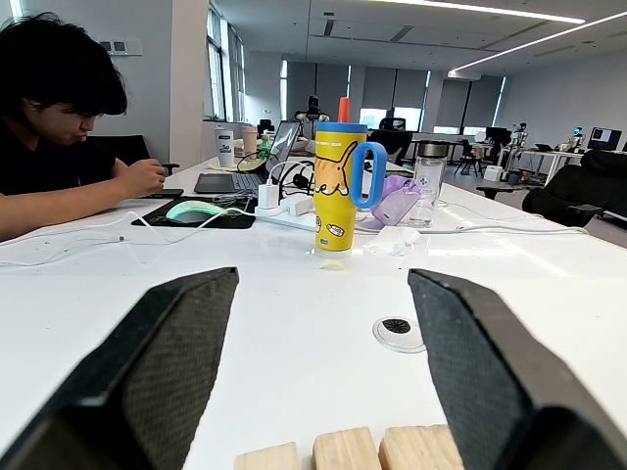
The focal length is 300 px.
- closer to camera (pixel (x=492, y=307) vs pixel (x=307, y=325)): pixel (x=492, y=307)
- pixel (x=398, y=242) distance from pixel (x=321, y=244): 0.148 meters
- pixel (x=76, y=306) z distance from camera: 0.331 meters
- pixel (x=132, y=229) depth (from camera): 0.581 meters
- depth reading for pixel (x=247, y=268): 0.446 meters
- camera-to-pixel (x=398, y=242) distance: 0.565 meters
- pixel (x=321, y=244) depth (from camera): 0.543 meters
- point-to-point distance pixel (x=76, y=306)–pixel (x=492, y=307): 0.410 meters
